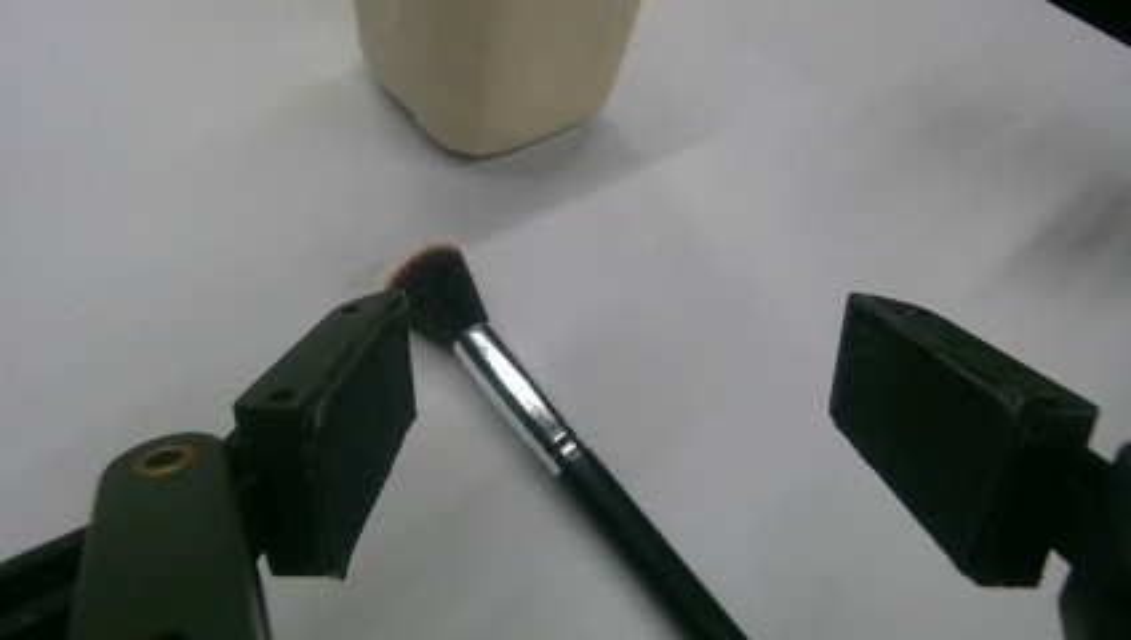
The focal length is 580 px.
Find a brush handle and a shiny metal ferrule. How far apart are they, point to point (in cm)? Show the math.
Brush handle: pixel (641, 545), depth ≈ 14.3 cm
Shiny metal ferrule: pixel (505, 380), depth ≈ 15.8 cm
Difference in the image plane ≈ 5.3 cm
Depth difference = 15.8 − 14.3 = 1.5 cm
Total distance = √(difference in the image plane² + depth difference²) = √(5.3² + 1.5²) = 5.5 cm
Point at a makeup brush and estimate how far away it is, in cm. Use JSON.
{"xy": [433, 273], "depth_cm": 16.7}
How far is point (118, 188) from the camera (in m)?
0.180
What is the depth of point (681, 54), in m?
0.287
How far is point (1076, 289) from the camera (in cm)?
24.9
